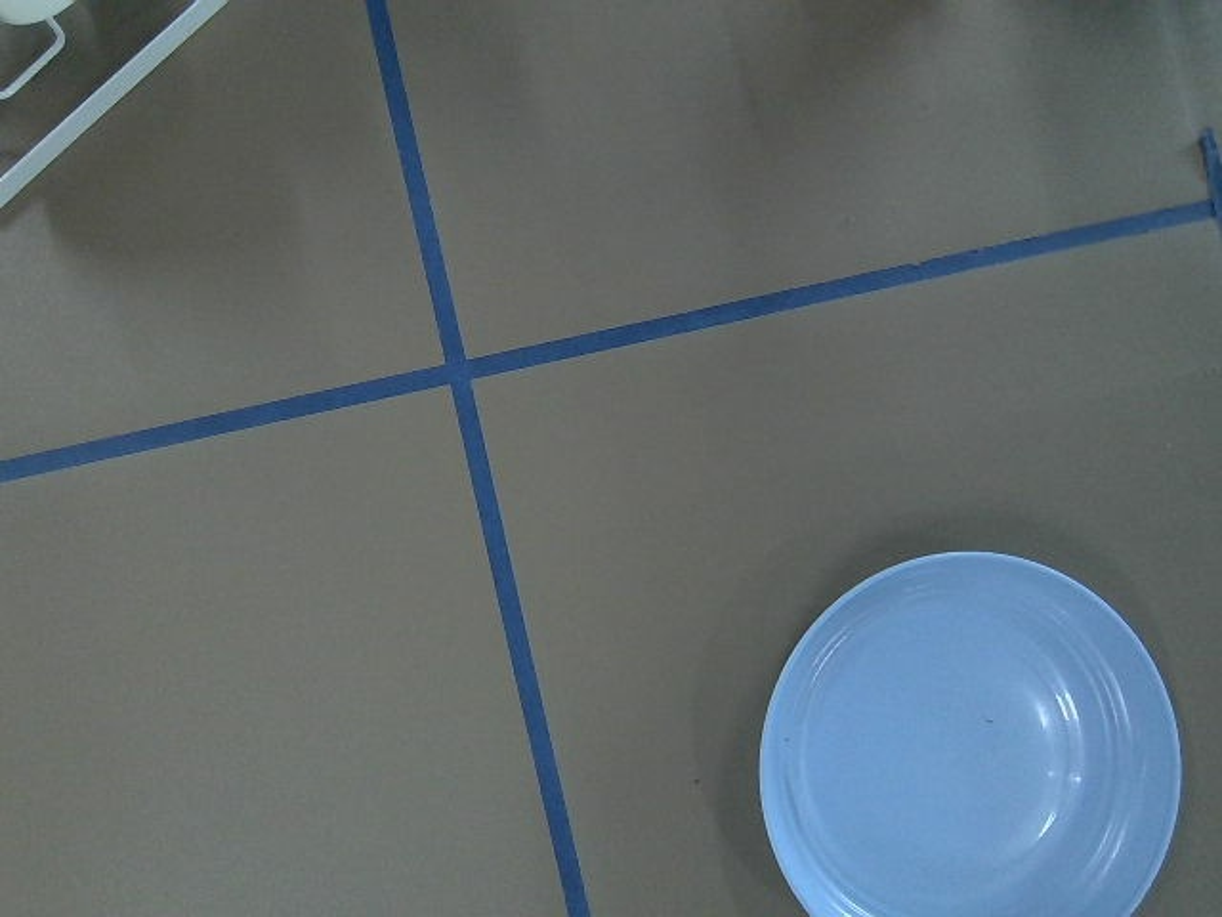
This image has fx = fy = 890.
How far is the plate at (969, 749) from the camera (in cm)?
42.2
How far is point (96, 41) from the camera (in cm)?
42.5
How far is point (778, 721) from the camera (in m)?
0.42
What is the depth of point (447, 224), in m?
0.43
